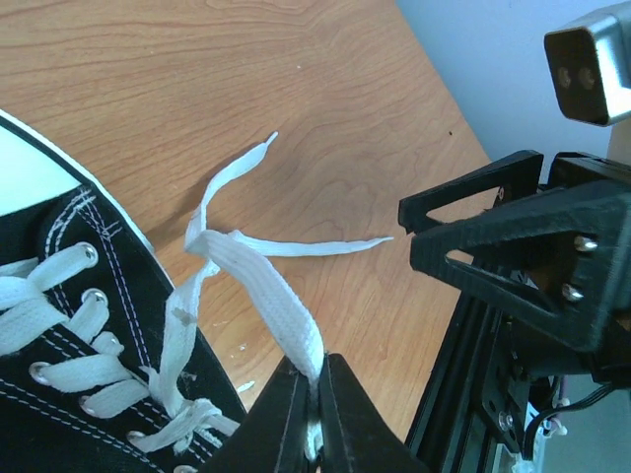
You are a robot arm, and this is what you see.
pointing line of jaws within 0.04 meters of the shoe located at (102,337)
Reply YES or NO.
NO.
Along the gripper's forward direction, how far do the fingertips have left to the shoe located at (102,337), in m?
0.026 meters.
